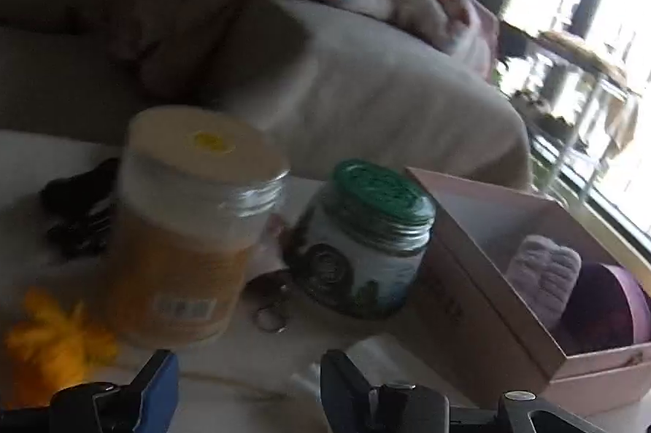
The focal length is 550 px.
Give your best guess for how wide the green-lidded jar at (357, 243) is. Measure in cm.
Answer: 7.3
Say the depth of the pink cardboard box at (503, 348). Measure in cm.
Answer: 28.5
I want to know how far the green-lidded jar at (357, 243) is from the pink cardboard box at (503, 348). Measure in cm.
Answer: 10.7
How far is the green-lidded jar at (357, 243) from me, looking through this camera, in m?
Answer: 0.293
